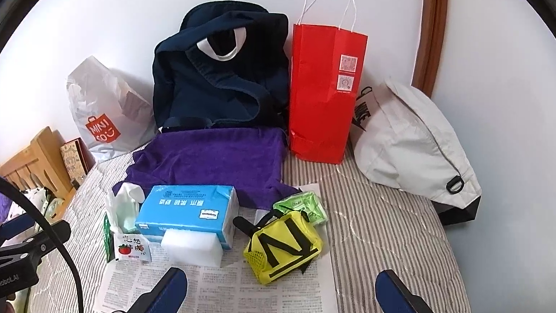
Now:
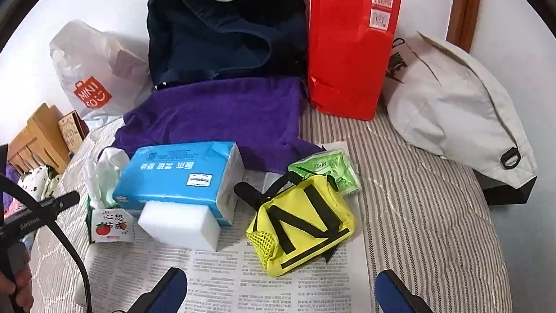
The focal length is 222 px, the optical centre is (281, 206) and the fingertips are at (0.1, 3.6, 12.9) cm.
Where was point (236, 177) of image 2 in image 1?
[234, 213]
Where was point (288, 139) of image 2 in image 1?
[273, 184]
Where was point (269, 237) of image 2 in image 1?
[261, 255]
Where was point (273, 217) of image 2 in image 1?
[262, 241]
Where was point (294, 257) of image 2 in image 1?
[278, 269]
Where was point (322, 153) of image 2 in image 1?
[298, 194]
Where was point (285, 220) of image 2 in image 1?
[271, 243]
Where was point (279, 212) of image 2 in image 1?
[267, 238]
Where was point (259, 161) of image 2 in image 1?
[250, 200]
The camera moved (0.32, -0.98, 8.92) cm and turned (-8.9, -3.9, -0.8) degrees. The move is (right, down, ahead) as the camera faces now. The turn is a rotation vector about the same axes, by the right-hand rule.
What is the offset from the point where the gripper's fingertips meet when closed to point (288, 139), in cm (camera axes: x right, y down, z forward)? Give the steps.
Same point in image 1: (273, 184)
Lens distortion: small
Corrected for the turn = (273, 184) rotated by (8.9, 3.9, 0.8) degrees = (289, 148)
Shift in y = 148 − 139 = 9 px, too small to triangulate
Depth by eye ≈ 26.5 cm
Right of the camera ≈ 0.9 cm
Down from the camera ≈ -8.2 cm
Offset = (right, down, depth) − fingertips = (0.9, -8.2, 26.5) − (0.1, 3.6, 12.9) = (0.8, -11.8, 13.6) cm
Between the fingers? no
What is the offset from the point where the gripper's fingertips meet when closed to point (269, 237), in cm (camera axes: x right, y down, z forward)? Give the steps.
Same point in image 1: (261, 255)
Lens distortion: too large to triangulate
Depth by eye ≈ 20.5 cm
Right of the camera = (x − centre x) × depth / focal length = (269 − 281) × 20.5 / 222 = -1.1 cm
Down from the camera = (y − centre y) × depth / focal length = (237 − 206) × 20.5 / 222 = 2.9 cm
Offset = (right, down, depth) − fingertips = (-1.1, 2.9, 20.5) − (0.1, 3.6, 12.9) = (-1.2, -0.7, 7.6) cm
Between the fingers? no
